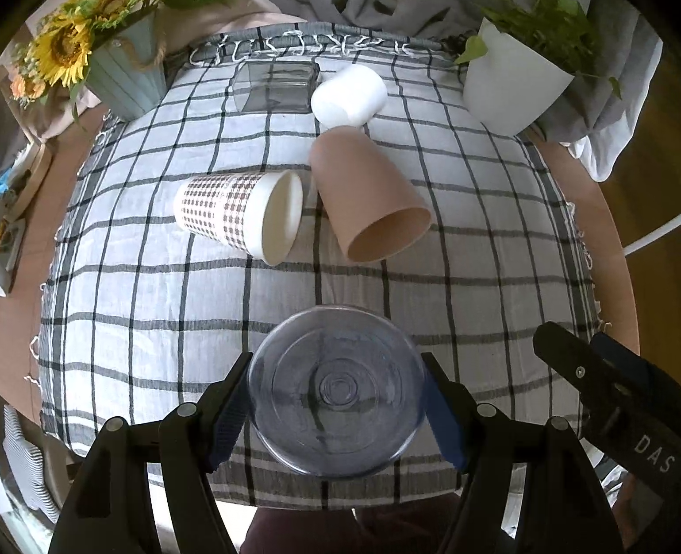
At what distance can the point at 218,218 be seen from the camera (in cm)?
17.7

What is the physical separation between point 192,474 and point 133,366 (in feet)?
0.687

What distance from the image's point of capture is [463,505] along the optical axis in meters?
0.040

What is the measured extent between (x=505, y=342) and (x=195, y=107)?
469mm

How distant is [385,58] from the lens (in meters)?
0.337

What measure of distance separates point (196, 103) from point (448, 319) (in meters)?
0.416

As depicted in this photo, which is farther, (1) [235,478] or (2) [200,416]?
(1) [235,478]

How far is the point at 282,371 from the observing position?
0.314 ft

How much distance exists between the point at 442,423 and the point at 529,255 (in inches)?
10.08

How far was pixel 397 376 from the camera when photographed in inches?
3.75

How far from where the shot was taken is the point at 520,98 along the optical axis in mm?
237

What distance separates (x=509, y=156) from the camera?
0.295 metres

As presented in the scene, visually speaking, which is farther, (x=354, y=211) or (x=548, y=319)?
(x=548, y=319)

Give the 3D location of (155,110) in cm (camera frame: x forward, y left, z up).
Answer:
(28.5, 27.8, 25.8)

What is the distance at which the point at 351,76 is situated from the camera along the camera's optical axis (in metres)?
0.228

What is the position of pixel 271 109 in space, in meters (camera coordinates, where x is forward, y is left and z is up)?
(0.280, 0.082, 0.205)

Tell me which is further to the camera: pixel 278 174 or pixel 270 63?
pixel 270 63

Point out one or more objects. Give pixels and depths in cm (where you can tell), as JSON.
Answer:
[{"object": "cloth", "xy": [163, 340], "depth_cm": 19.6}, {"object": "clear cup", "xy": [335, 391]}]
